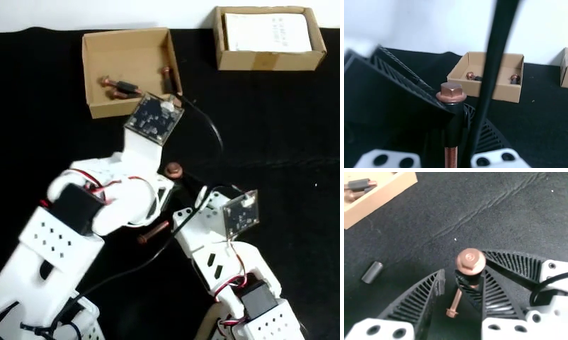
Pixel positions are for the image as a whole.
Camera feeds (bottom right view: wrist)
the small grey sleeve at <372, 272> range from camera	25.3 cm.
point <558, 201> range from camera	29.7 cm.
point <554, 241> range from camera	28.3 cm.
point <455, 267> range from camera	27.1 cm.
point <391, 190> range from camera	27.4 cm.
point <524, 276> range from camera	12.8 cm.
